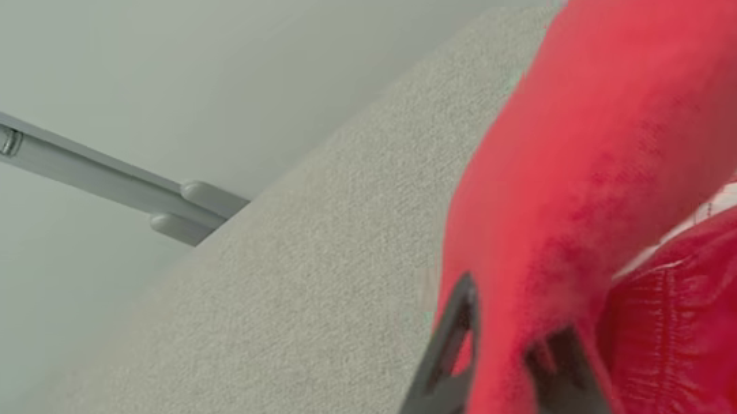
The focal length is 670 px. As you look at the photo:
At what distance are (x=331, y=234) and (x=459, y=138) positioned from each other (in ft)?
0.321

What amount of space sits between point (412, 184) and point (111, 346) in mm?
349

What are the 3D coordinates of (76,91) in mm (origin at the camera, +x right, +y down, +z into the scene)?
(-303, -121, 772)

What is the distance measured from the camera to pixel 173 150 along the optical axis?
0.856 metres

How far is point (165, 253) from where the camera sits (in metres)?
1.001

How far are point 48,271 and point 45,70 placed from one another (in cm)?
37.3

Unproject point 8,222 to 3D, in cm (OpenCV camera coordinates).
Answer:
(-44.6, 2.1, 92.4)

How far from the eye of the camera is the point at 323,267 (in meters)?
0.382

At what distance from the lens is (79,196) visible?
89.8cm

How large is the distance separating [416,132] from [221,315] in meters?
0.183

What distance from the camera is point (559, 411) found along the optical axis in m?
0.073

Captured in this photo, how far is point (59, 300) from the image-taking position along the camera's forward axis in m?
1.082

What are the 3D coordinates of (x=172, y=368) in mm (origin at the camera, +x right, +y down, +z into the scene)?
(-131, 111, 482)

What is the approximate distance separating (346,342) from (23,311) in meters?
0.906

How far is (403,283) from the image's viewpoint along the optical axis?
32.2 cm

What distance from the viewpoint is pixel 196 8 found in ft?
2.271

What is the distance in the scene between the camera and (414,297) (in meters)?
0.313
